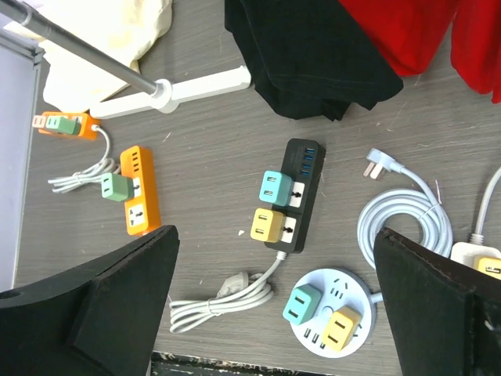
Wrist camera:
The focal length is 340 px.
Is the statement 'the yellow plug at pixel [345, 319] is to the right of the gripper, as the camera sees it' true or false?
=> true
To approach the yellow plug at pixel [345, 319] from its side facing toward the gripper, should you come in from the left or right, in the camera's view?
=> left
